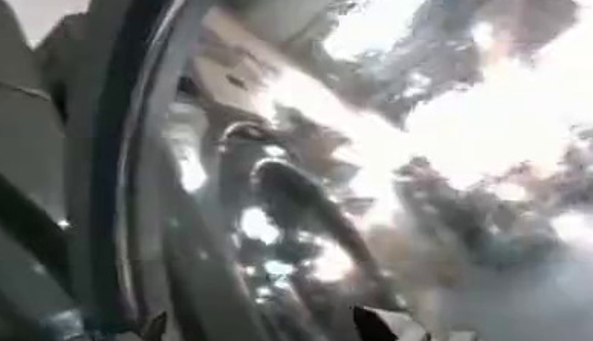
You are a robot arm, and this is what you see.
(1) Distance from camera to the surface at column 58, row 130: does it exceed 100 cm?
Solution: Nope.
